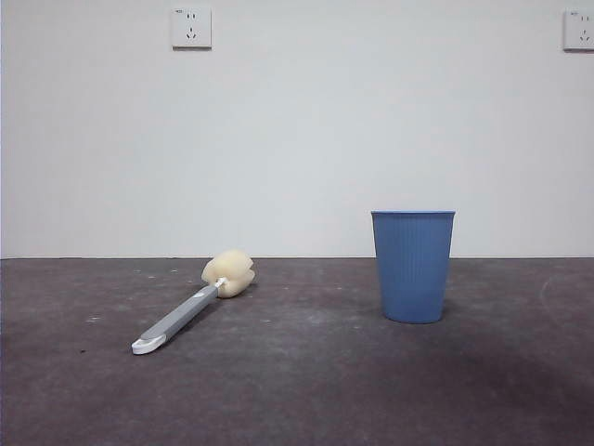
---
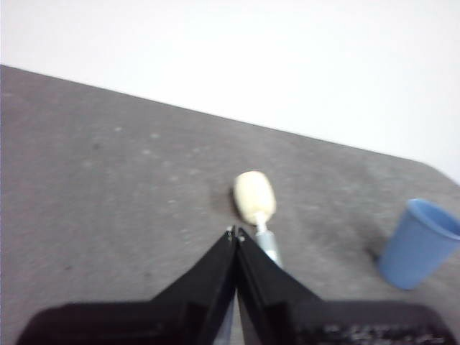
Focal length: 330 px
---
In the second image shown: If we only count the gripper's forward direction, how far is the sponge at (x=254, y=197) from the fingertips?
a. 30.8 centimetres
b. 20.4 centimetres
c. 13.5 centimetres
a.
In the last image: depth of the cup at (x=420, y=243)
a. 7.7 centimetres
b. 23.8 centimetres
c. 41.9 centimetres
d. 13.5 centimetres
c.
